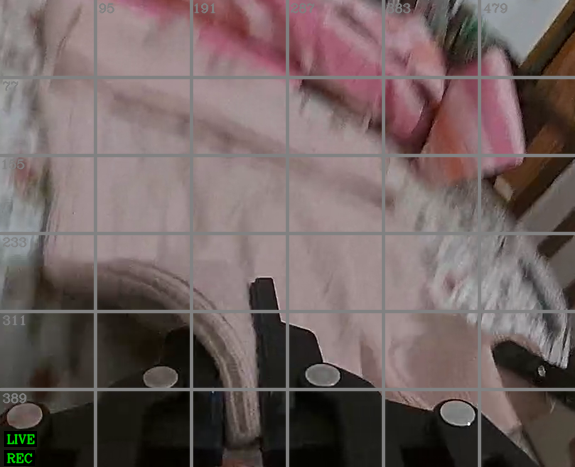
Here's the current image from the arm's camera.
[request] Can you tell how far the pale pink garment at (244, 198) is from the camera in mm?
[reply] 259
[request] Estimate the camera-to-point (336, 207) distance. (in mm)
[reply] 330
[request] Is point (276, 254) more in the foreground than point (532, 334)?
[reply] Yes.
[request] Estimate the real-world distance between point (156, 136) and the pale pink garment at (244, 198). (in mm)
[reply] 65
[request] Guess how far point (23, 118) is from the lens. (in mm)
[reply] 211
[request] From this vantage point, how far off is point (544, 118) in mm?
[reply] 829
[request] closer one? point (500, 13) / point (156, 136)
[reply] point (156, 136)
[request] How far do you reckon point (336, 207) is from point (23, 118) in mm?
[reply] 227
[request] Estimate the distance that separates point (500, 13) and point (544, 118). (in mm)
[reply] 614
